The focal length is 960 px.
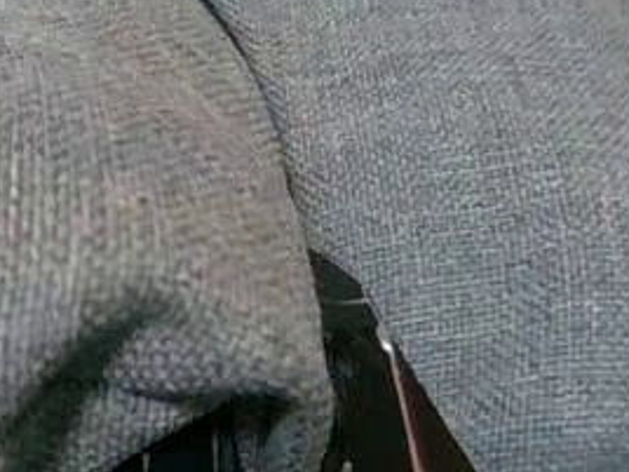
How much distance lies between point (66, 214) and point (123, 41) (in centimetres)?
3.3

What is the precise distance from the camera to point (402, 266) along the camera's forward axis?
0.105 m

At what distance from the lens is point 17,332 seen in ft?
0.205

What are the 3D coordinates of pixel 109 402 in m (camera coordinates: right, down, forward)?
(-0.015, 0.012, 0.070)

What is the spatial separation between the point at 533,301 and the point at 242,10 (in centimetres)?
4.9

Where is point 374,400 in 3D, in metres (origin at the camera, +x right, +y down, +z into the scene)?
(0.004, 0.013, 0.078)

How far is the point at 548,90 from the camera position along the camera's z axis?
11.6 centimetres

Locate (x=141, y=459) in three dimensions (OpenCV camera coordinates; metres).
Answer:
(-0.013, 0.017, 0.073)

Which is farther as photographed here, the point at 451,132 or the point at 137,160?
the point at 451,132

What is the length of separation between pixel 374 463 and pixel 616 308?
0.042m

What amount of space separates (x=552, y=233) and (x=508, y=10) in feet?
0.111

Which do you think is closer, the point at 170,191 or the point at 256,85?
the point at 170,191

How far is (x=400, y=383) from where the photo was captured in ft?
0.261

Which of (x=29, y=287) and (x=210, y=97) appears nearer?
(x=29, y=287)

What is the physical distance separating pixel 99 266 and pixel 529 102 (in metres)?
0.065

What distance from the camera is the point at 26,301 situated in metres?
0.063

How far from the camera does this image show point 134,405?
70mm

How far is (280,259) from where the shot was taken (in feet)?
0.259

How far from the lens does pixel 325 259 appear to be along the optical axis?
0.097 metres

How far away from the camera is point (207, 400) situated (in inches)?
2.81

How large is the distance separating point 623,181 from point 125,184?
0.061 metres
